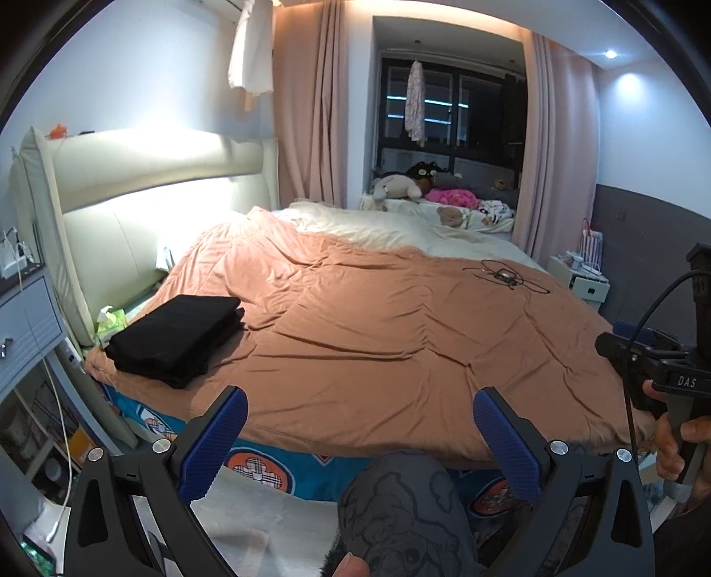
Compared with the orange duvet near (378,337), the point at (332,83) is farther from the lens by 0.6 meters.
The 3D distance between the white nightstand near (578,278) and the point at (234,299) comes to 1.9 meters.
The scene depth at the white nightstand near (578,278) is 1.3 meters.
distance from the point at (526,209) to the orange duvet near (378,337) is roughly 1.6 meters
In the depth comparison of the point at (234,299) and the point at (566,236), the closer one is the point at (234,299).
The difference in camera distance, the point at (526,209) minus the point at (329,411), is 1.1 meters.
From the look of it, the point at (137,237) is 0.7 meters from the camera.
The point at (566,236) lies at a distance from the point at (137,237) of about 2.4 meters.
